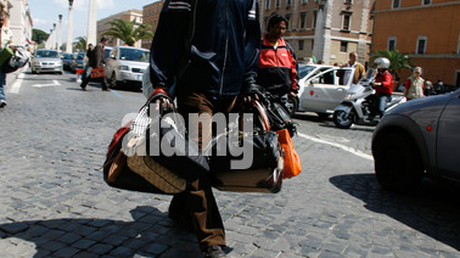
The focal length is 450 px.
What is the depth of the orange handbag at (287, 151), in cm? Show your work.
Opposite edges: (286, 128), (293, 177)
True size ≈ 31.8 cm
Size in the image = √((293 - 286)² + (177 - 128)²) = 49 px
Distance from the camera = focal length · true size / size in the image = 450 · 31.8 / 49 = 292.0 cm
